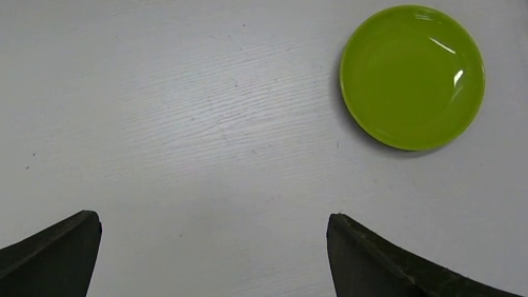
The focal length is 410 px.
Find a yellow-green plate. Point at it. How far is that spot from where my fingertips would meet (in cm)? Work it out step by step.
Where the fingertips would meet: at (210, 222), depth ~ 14.9 cm
Yellow-green plate: at (411, 77), depth ~ 43.7 cm
Forward = object depth - fingertip depth = 43.7 - 14.9 = 28.8 cm
Right of the fingertips ~ 20.3 cm
Down from the fingertips ~ -12.1 cm
Distance = sqrt(forward**2 + right**2 + down**2) = sqrt(28.8**2 + 20.3**2 + (-12.1)**2) = 37.3 cm
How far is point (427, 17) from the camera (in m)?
0.43
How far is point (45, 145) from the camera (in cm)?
44.1
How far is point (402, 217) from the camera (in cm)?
43.6
